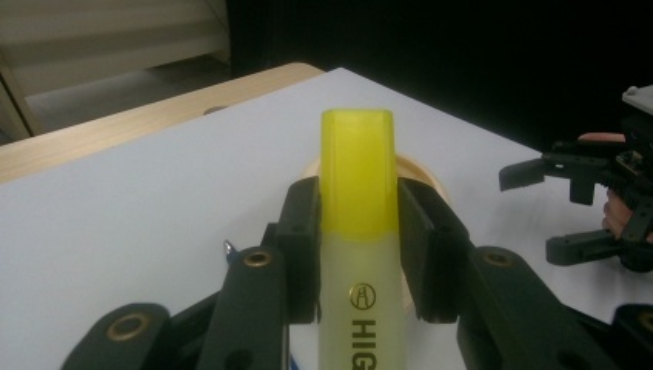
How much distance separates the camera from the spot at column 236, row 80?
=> Approximately 0.566 m
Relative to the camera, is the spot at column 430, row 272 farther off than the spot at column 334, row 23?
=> No
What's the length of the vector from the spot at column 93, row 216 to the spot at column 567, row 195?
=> Approximately 0.501 m
